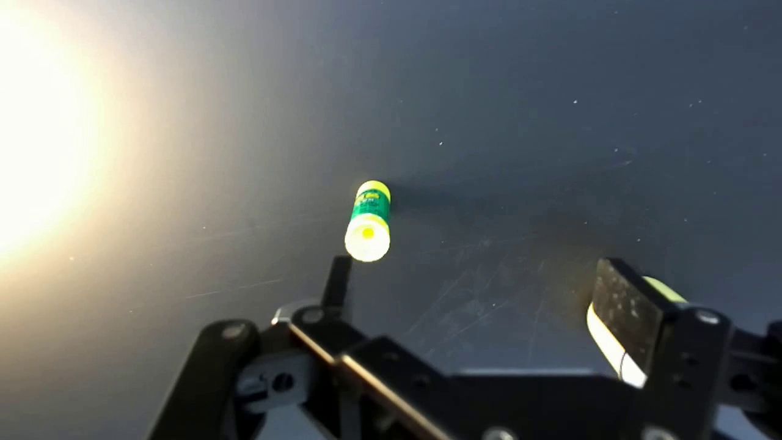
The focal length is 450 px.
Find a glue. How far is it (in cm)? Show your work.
Position in the image: (368, 237)
Opposite edges: (350, 220), (387, 221)
Span in the image = sqrt((387 - 350)^2 + (221 - 220)^2) = 37 px
Real span ≈ 2.7 cm
Depth = focal length * real span / span in the image = 450 * 2.7 / 37 = 32.8 cm
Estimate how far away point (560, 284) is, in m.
0.451
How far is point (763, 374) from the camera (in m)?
0.111
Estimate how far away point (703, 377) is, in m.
0.086
